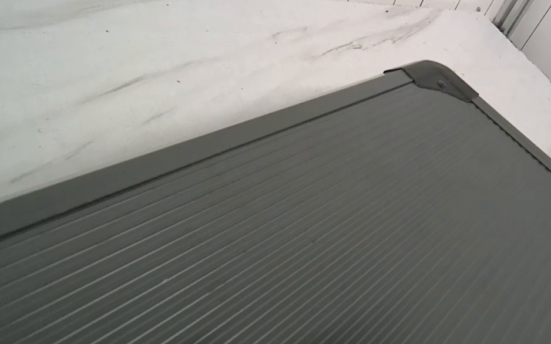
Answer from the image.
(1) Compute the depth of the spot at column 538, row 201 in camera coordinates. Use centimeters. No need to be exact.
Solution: 30 cm
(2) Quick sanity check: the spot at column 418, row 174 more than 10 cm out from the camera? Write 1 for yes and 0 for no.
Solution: 1
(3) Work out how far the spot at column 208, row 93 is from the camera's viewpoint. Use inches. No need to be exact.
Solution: 13 in
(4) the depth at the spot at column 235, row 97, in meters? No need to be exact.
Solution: 0.32 m
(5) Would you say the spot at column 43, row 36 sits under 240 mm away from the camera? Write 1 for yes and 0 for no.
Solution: 0
